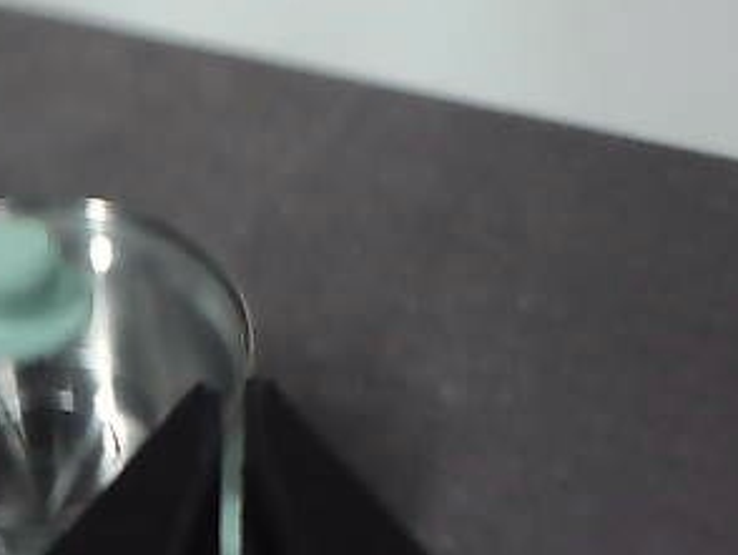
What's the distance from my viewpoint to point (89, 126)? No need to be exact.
0.74 meters.

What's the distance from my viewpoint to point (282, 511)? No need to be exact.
0.09 meters.

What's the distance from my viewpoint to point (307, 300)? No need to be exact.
0.62 meters.

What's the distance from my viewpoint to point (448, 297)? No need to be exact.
0.63 meters.

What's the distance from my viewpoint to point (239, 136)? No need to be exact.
0.74 meters.

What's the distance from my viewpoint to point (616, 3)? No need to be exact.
0.72 meters.

